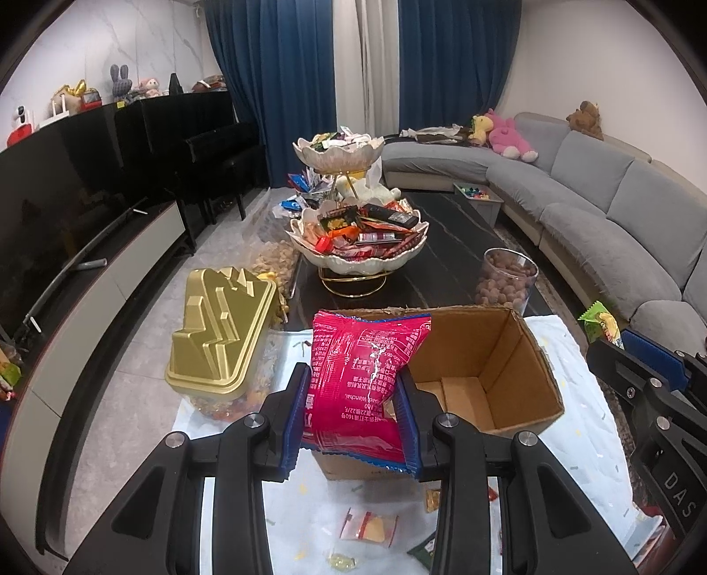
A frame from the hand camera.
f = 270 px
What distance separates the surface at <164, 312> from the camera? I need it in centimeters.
about 115.5 cm
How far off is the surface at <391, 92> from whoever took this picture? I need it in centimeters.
about 195.6 cm
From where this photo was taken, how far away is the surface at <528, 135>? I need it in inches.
about 66.6 in
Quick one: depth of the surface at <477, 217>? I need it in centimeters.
about 83.2 cm
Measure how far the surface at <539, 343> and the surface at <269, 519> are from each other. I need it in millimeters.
about 517 mm
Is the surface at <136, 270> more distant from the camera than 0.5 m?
yes
